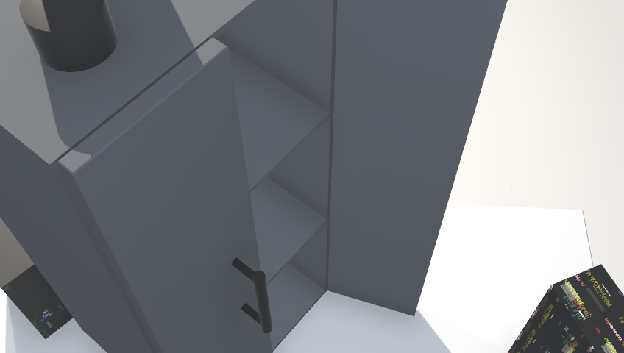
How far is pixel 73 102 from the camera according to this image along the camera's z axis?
0.411m

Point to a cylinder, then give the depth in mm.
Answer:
(70, 32), 400 mm

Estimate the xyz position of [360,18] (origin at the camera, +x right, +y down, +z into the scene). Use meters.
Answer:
(0.038, -0.123, 0.551)

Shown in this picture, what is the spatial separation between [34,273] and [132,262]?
41.5 cm

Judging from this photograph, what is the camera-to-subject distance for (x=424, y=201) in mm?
728

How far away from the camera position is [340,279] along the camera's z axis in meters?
0.940

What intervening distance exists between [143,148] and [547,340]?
1.882ft

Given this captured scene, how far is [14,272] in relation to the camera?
826mm

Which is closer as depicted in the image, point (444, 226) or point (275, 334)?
point (275, 334)

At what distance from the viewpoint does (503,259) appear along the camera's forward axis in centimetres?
101.1

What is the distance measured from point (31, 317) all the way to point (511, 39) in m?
1.671

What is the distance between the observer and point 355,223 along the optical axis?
31.90 inches

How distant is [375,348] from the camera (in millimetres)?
939

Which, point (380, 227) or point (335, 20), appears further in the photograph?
point (380, 227)

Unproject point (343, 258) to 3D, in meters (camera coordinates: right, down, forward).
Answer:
(0.039, 0.103, 0.889)

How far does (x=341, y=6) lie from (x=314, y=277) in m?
0.503

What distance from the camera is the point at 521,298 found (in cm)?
97.8

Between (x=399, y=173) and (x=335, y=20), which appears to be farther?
(x=399, y=173)
